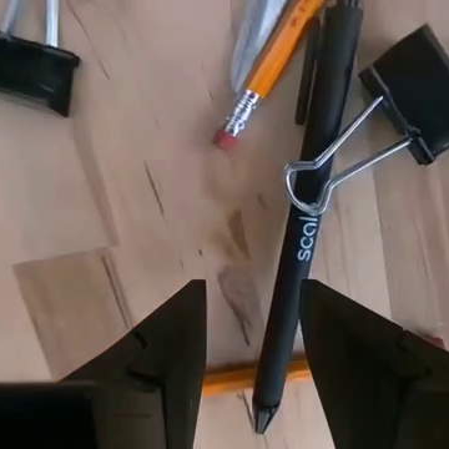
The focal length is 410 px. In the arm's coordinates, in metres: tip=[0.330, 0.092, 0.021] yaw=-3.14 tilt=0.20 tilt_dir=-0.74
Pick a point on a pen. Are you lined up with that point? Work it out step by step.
Pen: pixel (304, 237)
Where the gripper would land: (265, 261)
Offset right in the picture ~ 0.012 m
Offset up in the picture ~ 0.011 m
Picture right, in the arm's axes = (cos(yaw), sin(yaw)) = (cos(-3.14), sin(-3.14)) = (-1.000, -0.002)
Picture up, in the arm's axes = (-sin(yaw), cos(yaw)) = (0.002, -1.000)
Move = offset right * picture right + offset up * picture up = 0.012 * (-1.000, -0.002) + 0.011 * (0.002, -1.000) = (-0.012, -0.011) m
Target = tip + move = (0.330, 0.092) + (-0.012, -0.011) = (0.318, 0.081) m
Distance to move = sqrt((-0.012)**2 + (-0.011)**2) = 0.016 m
Lined up (within 0.02 m)? 0.016 < 0.02, so yes
